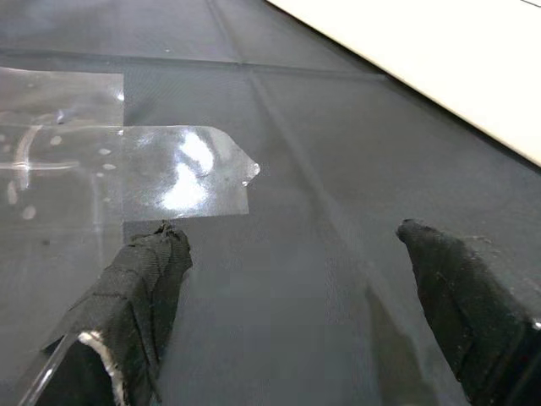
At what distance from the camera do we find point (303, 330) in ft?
0.394

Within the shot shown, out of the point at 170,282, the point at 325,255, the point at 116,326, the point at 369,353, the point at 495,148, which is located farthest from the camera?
the point at 495,148

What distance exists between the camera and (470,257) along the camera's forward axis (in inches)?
2.82

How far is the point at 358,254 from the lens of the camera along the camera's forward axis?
150 millimetres

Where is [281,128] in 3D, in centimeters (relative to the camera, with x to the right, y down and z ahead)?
(0.4, -4.3, 20.2)

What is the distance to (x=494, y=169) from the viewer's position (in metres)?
0.222

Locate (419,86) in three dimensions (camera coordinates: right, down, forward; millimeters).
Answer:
(110, -87, 260)

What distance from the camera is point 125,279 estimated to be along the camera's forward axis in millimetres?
69

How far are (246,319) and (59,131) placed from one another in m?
0.117

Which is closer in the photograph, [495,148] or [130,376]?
[130,376]

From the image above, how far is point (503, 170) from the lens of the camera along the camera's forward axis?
223 mm

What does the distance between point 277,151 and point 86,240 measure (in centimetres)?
10.4

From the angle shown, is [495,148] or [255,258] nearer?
[255,258]

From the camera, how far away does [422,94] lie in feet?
0.879

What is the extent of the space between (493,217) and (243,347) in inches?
6.21

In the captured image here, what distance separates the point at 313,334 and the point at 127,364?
7.0 centimetres

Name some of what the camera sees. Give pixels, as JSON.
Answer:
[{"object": "clear plastic sheet", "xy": [183, 168]}]

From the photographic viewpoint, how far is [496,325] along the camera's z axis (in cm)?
6.4
